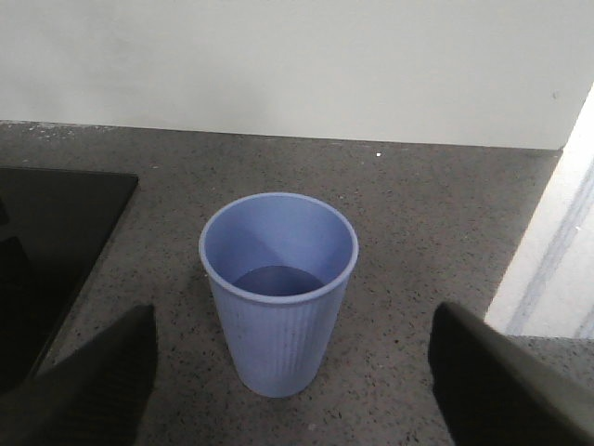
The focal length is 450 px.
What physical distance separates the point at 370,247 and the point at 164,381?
19.5 centimetres

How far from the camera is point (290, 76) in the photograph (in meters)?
0.490

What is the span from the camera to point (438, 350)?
107 mm

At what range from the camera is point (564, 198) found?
46.1 centimetres

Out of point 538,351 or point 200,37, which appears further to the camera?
point 200,37

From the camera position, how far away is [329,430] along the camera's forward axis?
0.268m

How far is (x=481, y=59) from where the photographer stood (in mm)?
475

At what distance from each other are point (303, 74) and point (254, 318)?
336 millimetres

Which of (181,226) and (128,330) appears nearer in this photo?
(128,330)

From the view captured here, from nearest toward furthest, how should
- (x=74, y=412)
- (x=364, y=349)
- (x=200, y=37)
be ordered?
(x=74, y=412)
(x=364, y=349)
(x=200, y=37)

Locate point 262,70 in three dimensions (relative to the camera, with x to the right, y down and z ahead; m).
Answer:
(-0.041, -0.152, 0.486)

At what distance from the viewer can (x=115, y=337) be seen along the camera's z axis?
0.294 feet

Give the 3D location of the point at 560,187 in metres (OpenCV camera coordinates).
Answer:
(0.269, -0.027, 0.475)

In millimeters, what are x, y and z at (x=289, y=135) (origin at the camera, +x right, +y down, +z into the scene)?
(-14, -92, 538)

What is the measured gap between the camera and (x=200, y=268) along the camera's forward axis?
1.196ft

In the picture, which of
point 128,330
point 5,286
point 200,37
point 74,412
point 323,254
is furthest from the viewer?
point 200,37

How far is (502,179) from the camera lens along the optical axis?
1.576ft

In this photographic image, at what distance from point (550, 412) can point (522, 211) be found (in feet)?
1.361

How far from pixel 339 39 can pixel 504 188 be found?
0.746ft

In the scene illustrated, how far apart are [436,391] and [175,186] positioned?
0.380 metres

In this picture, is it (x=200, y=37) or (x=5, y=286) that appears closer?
(x=5, y=286)

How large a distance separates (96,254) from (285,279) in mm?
168

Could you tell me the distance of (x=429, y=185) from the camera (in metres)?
0.468
